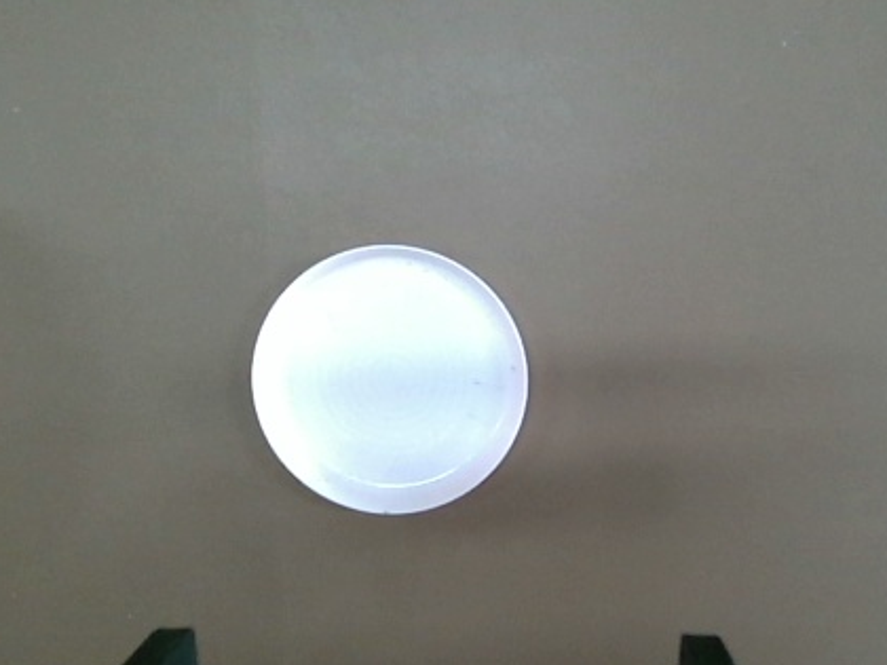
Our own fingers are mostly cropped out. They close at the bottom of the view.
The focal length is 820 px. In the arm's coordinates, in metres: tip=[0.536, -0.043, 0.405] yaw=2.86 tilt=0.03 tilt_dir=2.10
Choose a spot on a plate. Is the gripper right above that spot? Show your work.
Plate: pixel (391, 368)
Going straight down, the gripper lands at: (465, 362)
Offset right in the image ≈ -0.051 m
Offset up in the image ≈ -0.003 m
Image right, in the arm's axes = (cos(yaw), sin(yaw)) = (cos(2.86), sin(2.86)) = (-0.961, 0.278)
Image up, in the arm's axes = (-sin(yaw), cos(yaw)) = (-0.278, -0.961)
Move = offset right · image right + offset up · image up = -0.051 · (-0.961, 0.278) + (-0.003) · (-0.278, -0.961) = (0.050, -0.011) m
Target = tip + move = (0.536, -0.043) + (0.050, -0.011) = (0.586, -0.054) m
Distance to move = √(0.050² + (-0.011)²) = 0.051 m
Lined up (within 0.02 m)? 0.051 ≥ 0.02, so no
